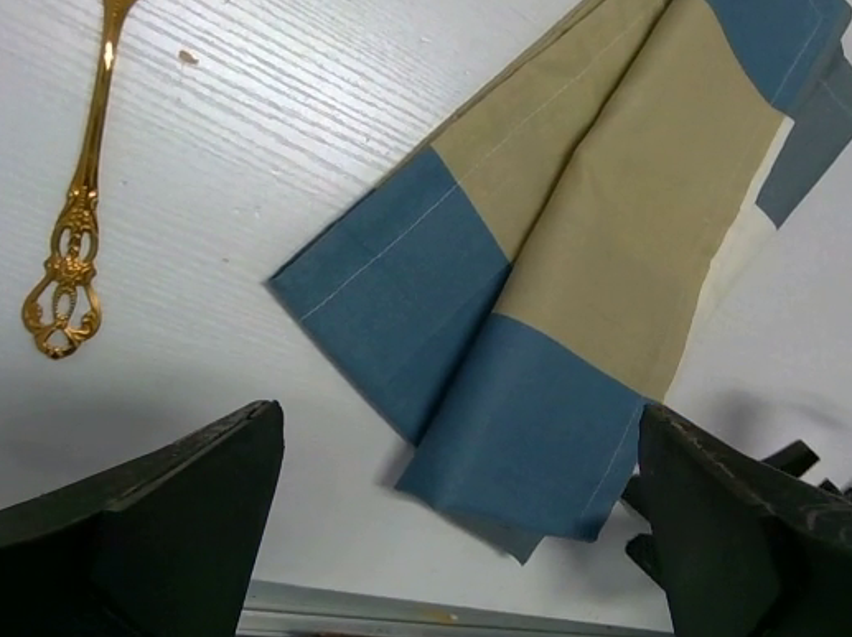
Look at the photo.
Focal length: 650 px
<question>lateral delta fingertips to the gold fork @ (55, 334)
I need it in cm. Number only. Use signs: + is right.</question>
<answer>-16.0</answer>
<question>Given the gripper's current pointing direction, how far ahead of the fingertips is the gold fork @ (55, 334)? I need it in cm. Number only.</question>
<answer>7.8</answer>
